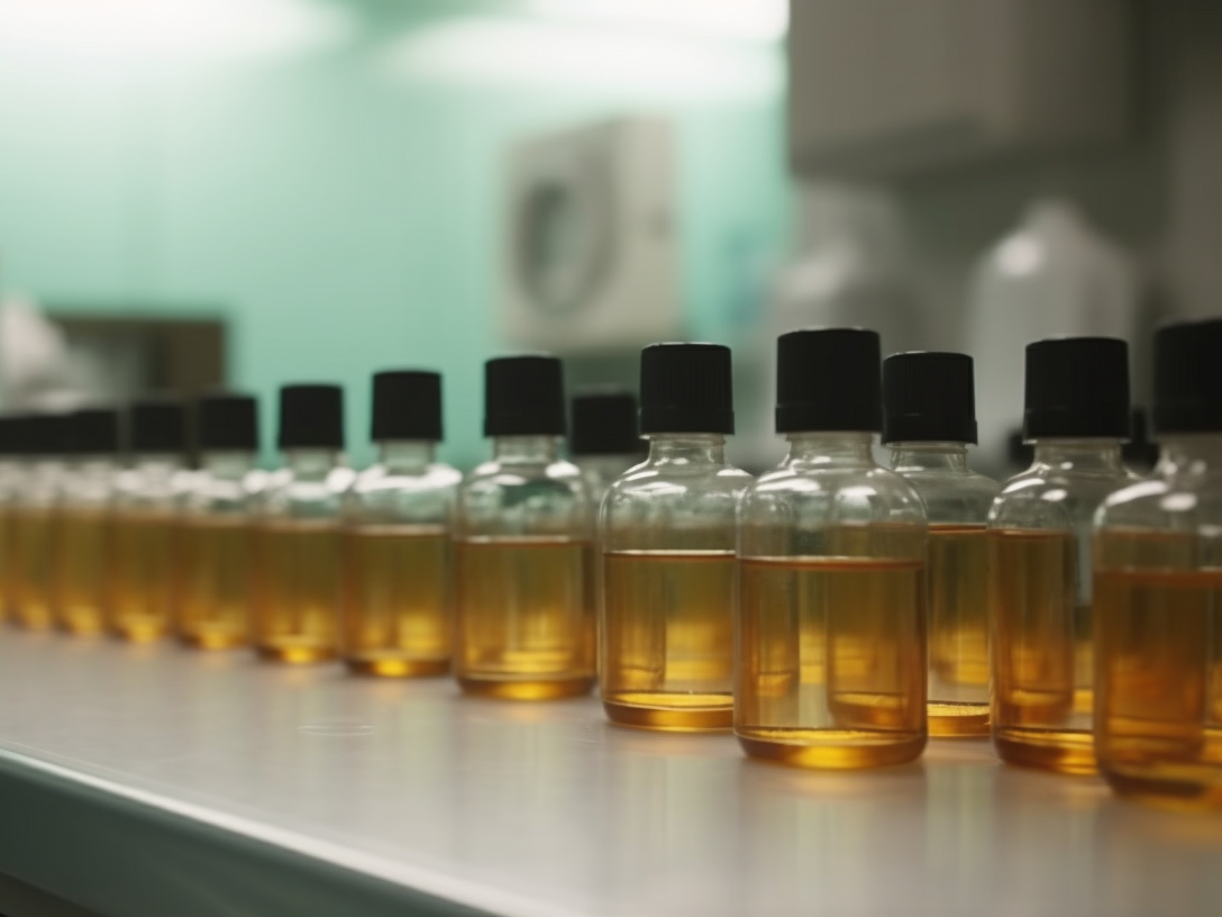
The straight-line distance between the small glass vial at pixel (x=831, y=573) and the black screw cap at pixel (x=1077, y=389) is 51 mm.
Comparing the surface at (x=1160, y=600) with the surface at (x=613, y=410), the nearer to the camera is the surface at (x=1160, y=600).
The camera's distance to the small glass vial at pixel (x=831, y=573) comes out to 444 mm.
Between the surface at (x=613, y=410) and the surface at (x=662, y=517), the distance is 96 mm.
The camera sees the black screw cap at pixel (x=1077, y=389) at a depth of 434 mm.
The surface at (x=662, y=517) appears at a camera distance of 489 mm.
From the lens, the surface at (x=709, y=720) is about 487 mm away.
